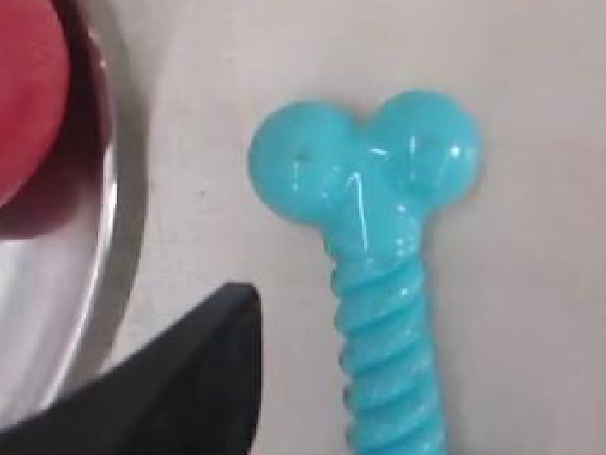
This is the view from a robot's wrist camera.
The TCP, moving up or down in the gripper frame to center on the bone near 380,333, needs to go 2 inches down.
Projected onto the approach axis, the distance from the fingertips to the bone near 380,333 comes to 3 inches.
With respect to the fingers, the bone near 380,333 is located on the left.
